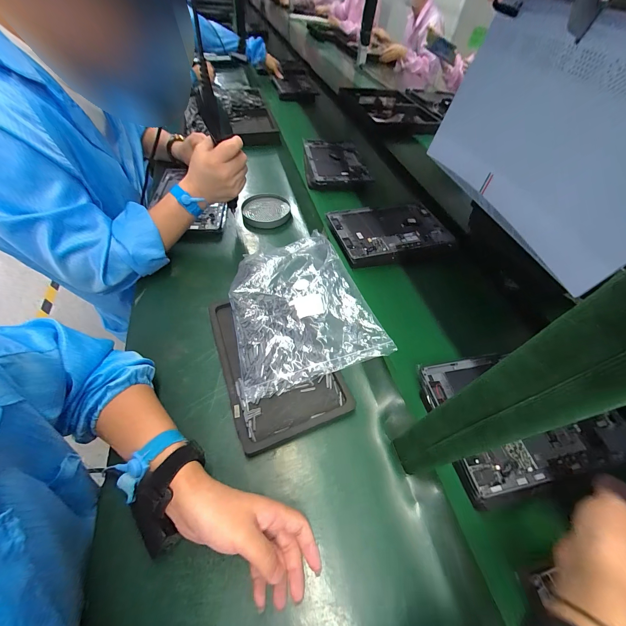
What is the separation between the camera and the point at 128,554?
288 millimetres

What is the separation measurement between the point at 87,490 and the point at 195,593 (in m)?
0.159

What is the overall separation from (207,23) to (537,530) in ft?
5.364

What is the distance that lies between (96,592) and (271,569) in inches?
7.25

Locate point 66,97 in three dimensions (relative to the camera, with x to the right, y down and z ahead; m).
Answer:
(-0.381, -0.334, 0.421)

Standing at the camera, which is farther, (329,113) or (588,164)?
(329,113)

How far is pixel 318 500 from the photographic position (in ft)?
1.041

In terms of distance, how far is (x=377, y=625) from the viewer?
26.7 cm

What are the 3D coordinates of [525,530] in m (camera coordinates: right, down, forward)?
(0.251, 0.257, 0.322)

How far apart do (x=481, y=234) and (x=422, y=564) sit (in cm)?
58.3

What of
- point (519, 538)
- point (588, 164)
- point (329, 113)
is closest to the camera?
point (519, 538)

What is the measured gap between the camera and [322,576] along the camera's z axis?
0.279m

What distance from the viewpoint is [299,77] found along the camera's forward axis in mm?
1163

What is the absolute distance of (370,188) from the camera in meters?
0.726

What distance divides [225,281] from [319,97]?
41.26 inches

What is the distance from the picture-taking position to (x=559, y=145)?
0.424 m

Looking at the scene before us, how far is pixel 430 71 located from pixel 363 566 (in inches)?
109.12

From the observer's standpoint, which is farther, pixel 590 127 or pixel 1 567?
pixel 590 127

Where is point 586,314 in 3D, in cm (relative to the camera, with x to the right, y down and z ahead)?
(12.7, 0.1, 12.6)

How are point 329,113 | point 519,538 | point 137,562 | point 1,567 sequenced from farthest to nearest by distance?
point 329,113
point 519,538
point 137,562
point 1,567

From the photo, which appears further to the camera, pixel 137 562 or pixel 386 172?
pixel 386 172

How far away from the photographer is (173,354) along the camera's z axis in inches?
16.72

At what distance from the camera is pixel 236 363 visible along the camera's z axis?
40.5cm
